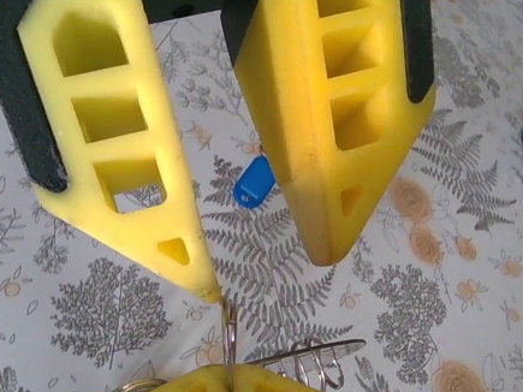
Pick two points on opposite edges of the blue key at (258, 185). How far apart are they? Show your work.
Actual span ≈ 2.3 cm
Endpoints: (242, 172), (268, 193)
Span in the image = √((268 - 242)² + (193 - 172)²) = 33 px
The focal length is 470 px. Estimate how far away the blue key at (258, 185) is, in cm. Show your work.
Depth = focal length · actual span / span in the image = 470 · 2.3 / 33 = 32.8 cm
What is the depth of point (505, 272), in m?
0.367
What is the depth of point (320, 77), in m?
0.083
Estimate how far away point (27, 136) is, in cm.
7.5
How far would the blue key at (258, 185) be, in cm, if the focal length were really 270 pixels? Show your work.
Depth = focal length · actual span / span in the image = 270 · 2.3 / 33 = 18.8 cm
